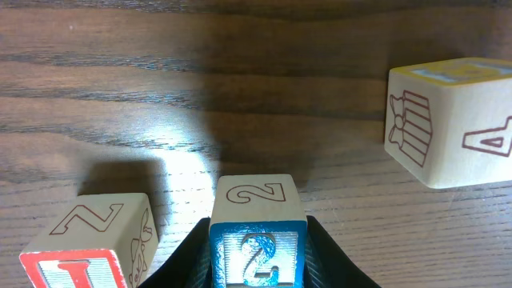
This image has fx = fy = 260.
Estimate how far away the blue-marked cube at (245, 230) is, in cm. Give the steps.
Physical size ≈ 2.8 cm
Edge pixels: (209, 230), (305, 231)
Apparent size = √((305 - 209)² + (231 - 230)²) = 96 px
Distance from the camera = focal length · physical size / apparent size = 260 · 2.8 / 96 = 7.6 cm
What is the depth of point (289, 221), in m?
0.08
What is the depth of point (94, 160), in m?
0.10
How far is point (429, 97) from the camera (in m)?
0.07
